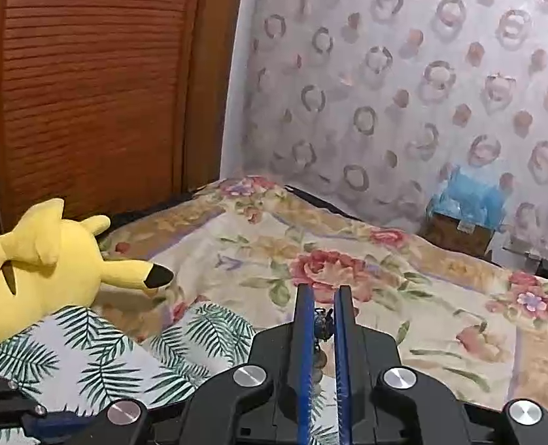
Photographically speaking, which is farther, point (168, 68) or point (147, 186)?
point (147, 186)

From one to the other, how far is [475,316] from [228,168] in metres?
1.899

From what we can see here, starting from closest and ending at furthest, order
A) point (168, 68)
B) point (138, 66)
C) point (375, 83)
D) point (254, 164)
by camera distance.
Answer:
point (138, 66)
point (168, 68)
point (375, 83)
point (254, 164)

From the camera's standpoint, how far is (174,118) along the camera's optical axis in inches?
53.71

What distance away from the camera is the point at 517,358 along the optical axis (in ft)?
2.864

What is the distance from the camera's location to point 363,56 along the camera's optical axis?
1.891 m

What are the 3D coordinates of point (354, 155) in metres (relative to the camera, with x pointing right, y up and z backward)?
(0.426, 0.360, -2.109)

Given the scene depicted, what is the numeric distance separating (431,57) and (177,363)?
1.740 m

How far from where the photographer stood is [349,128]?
206.7 centimetres

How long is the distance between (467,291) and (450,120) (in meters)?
1.006

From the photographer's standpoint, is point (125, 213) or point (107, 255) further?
point (125, 213)

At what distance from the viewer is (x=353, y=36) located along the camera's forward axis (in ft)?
6.172

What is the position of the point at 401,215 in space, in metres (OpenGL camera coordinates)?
(0.677, 0.032, -2.084)

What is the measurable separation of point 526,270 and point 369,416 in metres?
2.089

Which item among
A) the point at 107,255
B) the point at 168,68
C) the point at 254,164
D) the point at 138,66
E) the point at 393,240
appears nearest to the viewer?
the point at 107,255

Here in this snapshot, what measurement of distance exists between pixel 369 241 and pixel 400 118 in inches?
33.94

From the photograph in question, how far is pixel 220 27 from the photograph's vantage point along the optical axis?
2.043 meters

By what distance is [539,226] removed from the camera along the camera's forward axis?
1.669 metres

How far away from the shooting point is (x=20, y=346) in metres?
0.439

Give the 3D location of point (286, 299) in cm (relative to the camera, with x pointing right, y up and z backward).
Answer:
(3.1, -20.4, -105.4)

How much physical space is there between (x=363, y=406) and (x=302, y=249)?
1.217 metres

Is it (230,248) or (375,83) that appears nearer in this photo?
(230,248)

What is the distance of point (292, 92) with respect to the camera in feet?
7.119
